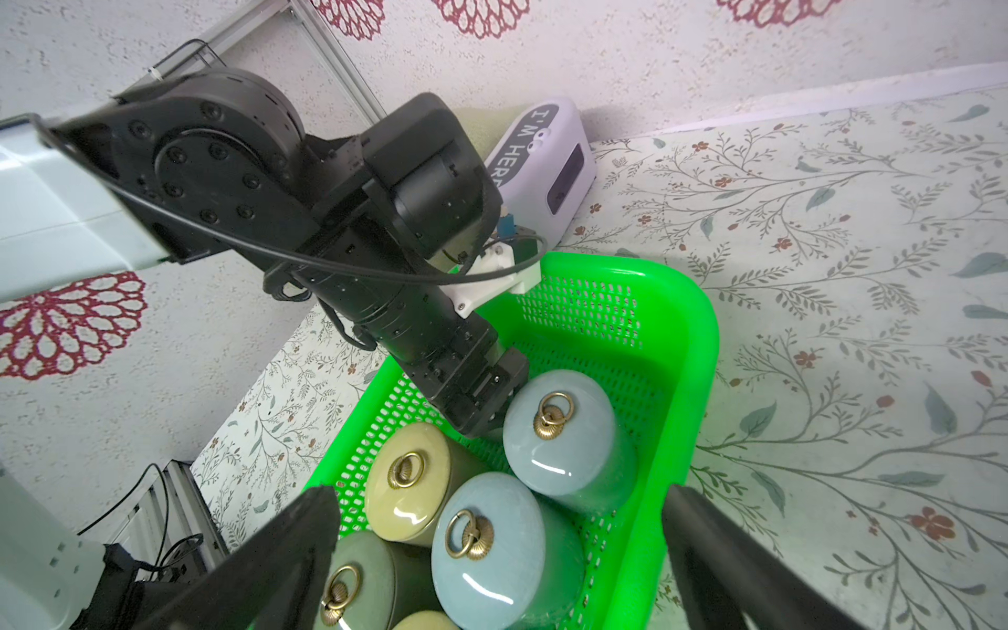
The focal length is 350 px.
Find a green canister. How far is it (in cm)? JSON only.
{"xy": [379, 587], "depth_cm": 23.4}
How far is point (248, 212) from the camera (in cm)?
16.1
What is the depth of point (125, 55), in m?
0.509
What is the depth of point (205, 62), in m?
0.558
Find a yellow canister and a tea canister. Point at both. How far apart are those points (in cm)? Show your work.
Yellow canister: at (421, 466), depth: about 26.1 cm
Tea canister: at (568, 449), depth: about 22.4 cm
Offset in the image plane: about 10.5 cm
Depth offset = 26.1 - 22.4 = 3.7 cm
Distance = sqrt(offset in the image plane^2 + depth offset^2) = sqrt(10.5^2 + 3.7^2) = 11.1 cm
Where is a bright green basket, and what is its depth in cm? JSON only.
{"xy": [617, 320], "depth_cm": 32.0}
